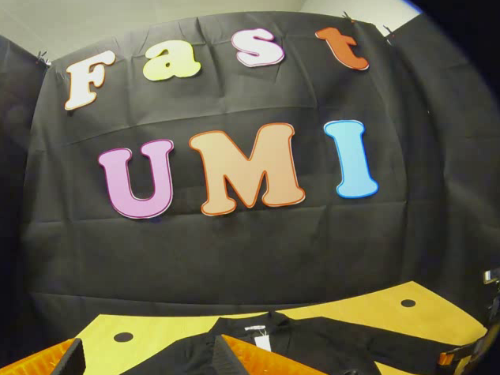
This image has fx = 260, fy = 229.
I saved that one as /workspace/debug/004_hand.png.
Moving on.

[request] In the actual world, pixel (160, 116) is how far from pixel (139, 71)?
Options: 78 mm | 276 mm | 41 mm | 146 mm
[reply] 276 mm
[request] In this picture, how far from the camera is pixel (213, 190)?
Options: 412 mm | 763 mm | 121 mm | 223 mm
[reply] 763 mm
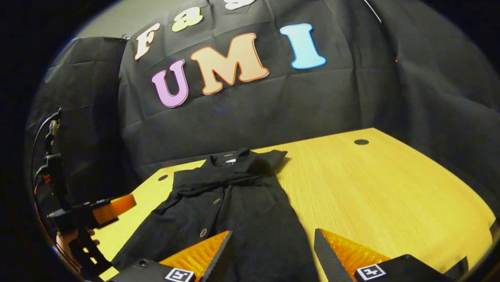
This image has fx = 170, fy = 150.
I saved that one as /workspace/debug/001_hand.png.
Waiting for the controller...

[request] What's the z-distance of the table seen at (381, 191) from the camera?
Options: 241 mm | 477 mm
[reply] 241 mm
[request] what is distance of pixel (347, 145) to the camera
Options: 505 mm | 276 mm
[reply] 505 mm
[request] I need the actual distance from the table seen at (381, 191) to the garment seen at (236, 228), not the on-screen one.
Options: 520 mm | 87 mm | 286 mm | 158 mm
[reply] 286 mm
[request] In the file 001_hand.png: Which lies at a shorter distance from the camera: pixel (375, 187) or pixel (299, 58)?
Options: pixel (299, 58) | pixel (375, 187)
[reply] pixel (375, 187)
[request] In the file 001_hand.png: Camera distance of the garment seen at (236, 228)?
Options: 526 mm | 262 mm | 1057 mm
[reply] 262 mm
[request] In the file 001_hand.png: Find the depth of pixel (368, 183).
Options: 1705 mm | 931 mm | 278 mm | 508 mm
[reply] 278 mm
